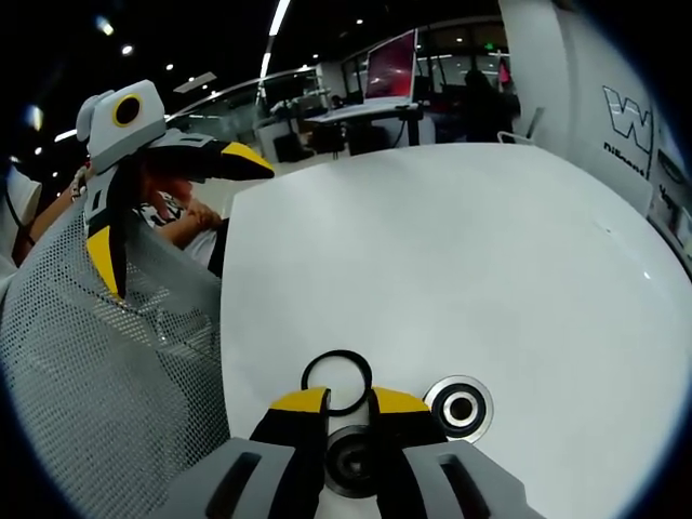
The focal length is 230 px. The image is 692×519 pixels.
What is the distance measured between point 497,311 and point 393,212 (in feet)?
0.570

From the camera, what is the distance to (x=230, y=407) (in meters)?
0.125

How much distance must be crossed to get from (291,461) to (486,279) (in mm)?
194

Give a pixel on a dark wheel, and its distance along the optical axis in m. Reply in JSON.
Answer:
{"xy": [351, 460], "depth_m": 0.084}

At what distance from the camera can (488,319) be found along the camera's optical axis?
5.84 inches

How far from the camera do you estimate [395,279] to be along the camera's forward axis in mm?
192

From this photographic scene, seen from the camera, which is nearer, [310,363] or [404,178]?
[310,363]

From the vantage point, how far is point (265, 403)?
0.127 metres

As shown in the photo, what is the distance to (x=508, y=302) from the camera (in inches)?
6.11

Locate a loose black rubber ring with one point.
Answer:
(336, 381)

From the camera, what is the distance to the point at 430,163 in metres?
0.405

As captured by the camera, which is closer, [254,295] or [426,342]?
[426,342]

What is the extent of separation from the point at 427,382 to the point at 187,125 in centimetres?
540.0

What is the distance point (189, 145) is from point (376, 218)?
216mm

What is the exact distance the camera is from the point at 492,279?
17.5 centimetres

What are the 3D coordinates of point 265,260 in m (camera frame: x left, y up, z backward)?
(0.091, 0.017, -0.237)

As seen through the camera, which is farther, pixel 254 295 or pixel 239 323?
pixel 254 295

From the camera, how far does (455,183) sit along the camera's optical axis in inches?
12.85

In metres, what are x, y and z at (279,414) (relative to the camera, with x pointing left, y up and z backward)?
(0.028, -0.056, -0.077)
